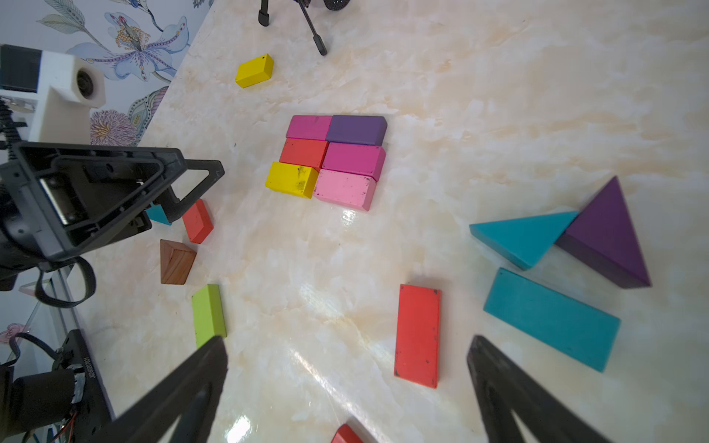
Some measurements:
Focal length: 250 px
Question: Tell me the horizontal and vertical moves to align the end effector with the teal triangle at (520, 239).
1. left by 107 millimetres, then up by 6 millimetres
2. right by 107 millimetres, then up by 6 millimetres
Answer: 2.

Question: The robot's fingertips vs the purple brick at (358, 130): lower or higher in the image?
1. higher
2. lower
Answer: 2.

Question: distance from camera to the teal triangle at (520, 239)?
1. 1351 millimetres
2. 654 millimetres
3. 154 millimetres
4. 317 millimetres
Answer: 3.

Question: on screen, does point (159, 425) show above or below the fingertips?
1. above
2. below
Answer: 2.

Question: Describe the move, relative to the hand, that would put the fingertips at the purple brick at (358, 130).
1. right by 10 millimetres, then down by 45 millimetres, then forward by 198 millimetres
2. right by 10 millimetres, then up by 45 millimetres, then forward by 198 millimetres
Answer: 2.

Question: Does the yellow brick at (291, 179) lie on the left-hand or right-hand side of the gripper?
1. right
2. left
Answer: 2.

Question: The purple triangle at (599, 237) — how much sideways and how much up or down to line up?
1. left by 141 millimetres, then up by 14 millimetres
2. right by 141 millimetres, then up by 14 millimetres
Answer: 2.

